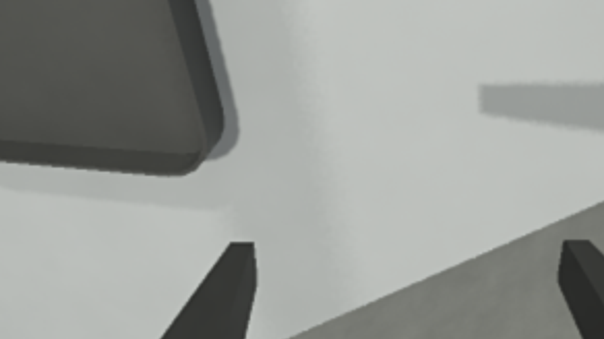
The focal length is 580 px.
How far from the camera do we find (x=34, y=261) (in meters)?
0.389

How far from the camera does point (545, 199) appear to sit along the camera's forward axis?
23.6 centimetres

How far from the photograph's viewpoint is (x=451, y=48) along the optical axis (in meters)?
0.208

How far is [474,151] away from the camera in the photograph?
0.764ft

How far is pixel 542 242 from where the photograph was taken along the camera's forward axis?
2.131ft
